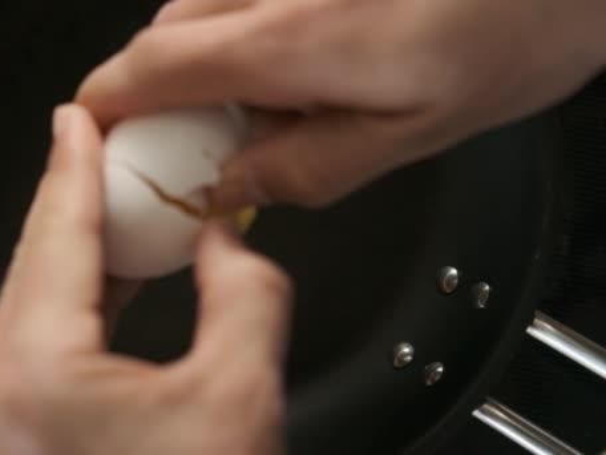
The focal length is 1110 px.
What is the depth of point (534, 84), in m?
0.313
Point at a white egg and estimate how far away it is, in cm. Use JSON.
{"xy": [164, 185], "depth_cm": 31.8}
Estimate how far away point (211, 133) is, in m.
0.322
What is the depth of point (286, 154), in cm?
31.5
